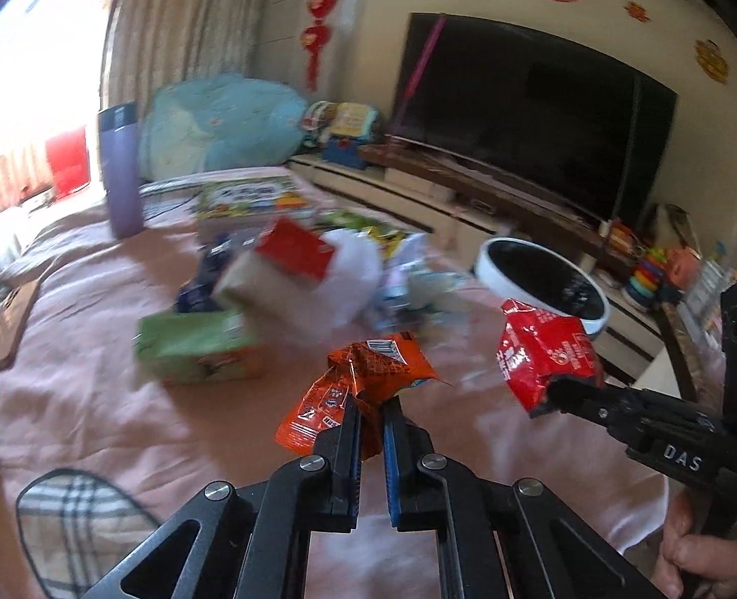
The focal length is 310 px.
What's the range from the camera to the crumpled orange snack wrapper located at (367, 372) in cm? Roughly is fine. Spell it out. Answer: Twelve centimetres.
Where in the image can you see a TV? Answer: (528, 110)
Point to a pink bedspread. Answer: (115, 392)
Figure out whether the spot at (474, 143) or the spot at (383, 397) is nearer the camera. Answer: The spot at (383, 397).
